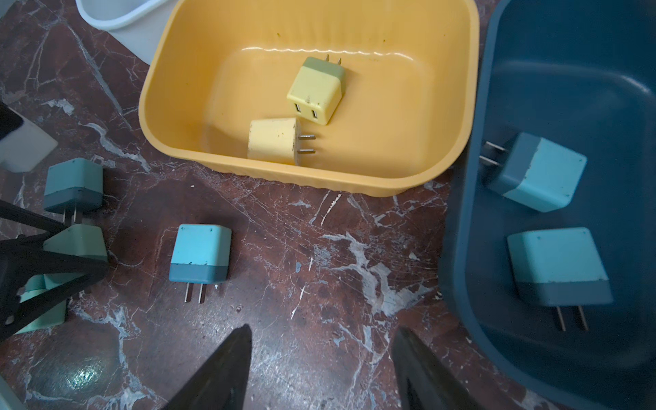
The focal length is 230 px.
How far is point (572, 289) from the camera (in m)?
0.145
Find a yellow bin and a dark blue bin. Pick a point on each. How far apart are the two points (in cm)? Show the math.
Yellow bin: pixel (233, 50), depth ≈ 25.2 cm
Dark blue bin: pixel (568, 80), depth ≈ 19.8 cm
Gap in the image plane ≈ 31.4 cm
Depth gap = 25.2 − 19.8 = 5.4 cm
Straight-line distance = √(gap in the image plane² + depth gap²) = √(31.4² + 5.4²) = 31.9 cm
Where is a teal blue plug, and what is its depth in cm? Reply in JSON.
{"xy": [201, 249], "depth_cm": 19.1}
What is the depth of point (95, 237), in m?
0.227
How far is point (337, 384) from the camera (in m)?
0.180
